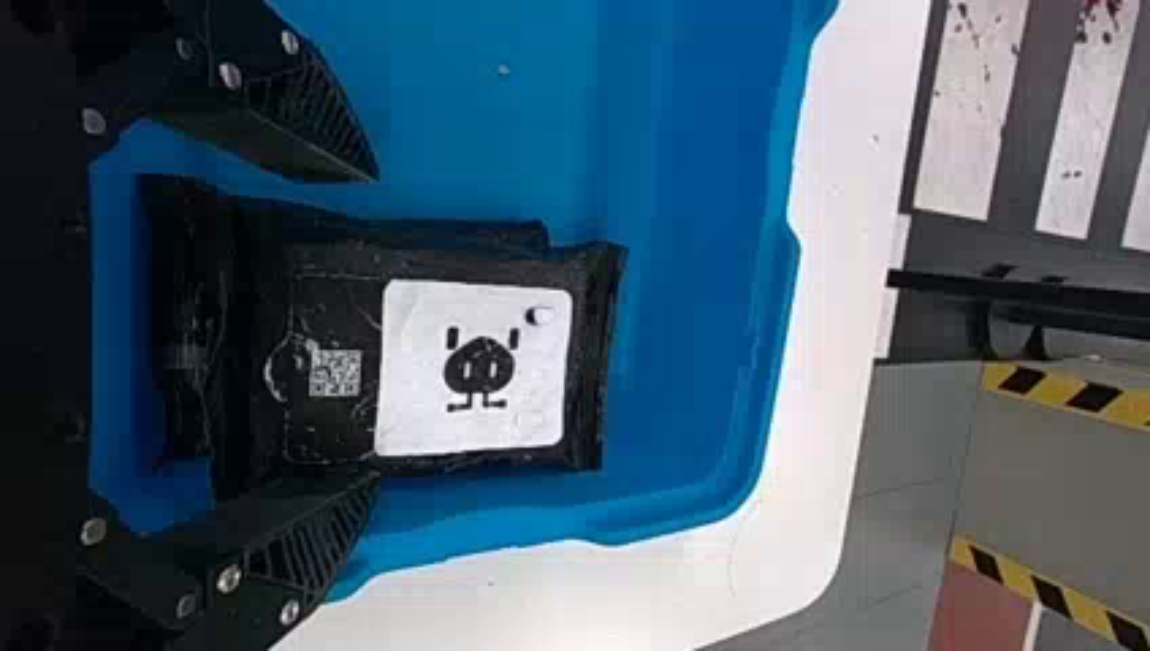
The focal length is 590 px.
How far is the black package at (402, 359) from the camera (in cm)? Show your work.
Physical size ≈ 15.3 cm
Opposite edges: (155, 331), (602, 382)
Apparent size = √((602 − 155)² + (382 − 331)²) = 450 px
Distance from the camera = focal length × physical size ÷ apparent size = 590 × 15.3 ÷ 450 = 20.1 cm
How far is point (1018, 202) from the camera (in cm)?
193.6
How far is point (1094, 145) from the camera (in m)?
2.123
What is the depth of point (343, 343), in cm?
17.1
